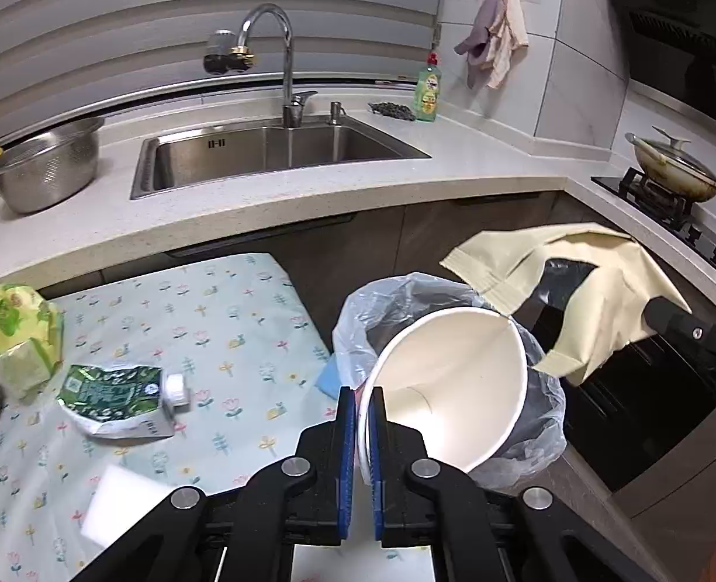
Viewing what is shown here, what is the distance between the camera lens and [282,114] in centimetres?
92.9

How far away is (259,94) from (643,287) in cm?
102.0

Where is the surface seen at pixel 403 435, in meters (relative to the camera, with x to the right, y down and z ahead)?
(0.012, 0.039, 0.092)

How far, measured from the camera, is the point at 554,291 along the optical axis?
143mm

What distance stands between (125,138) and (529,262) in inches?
38.93

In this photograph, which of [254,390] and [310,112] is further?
[310,112]

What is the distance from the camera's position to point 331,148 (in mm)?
935

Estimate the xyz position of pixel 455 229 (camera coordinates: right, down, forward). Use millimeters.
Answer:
(201, -129, 722)

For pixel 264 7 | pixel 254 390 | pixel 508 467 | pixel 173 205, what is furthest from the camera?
pixel 264 7

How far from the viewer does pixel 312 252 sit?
58.0cm

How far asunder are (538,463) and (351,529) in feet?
0.59

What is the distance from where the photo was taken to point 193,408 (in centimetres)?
29.2

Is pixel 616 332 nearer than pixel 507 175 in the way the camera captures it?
Yes

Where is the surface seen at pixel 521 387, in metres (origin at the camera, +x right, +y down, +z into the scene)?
(0.066, 0.039, 0.132)

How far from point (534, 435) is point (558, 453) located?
0.05m

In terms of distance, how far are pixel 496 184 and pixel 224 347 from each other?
600mm

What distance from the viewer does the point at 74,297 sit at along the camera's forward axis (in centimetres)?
38.9

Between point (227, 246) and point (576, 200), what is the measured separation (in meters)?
0.83

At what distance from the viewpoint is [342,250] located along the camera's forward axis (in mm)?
610

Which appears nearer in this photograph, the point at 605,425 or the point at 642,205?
the point at 642,205

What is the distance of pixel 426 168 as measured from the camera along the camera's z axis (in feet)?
2.11

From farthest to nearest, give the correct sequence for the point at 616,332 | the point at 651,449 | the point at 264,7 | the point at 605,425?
the point at 605,425, the point at 651,449, the point at 264,7, the point at 616,332

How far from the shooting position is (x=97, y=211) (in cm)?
44.2
